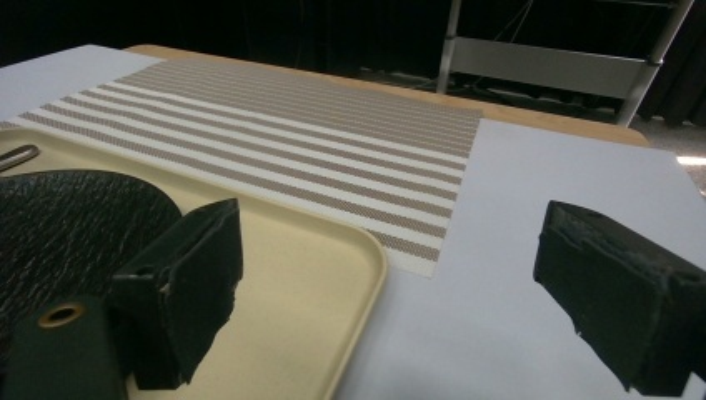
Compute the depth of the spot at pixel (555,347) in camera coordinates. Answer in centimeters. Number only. 18.5
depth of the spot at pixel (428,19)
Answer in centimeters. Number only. 195.9
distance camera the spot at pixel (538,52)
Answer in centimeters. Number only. 147.4
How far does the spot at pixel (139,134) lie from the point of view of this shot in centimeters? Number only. 35.0
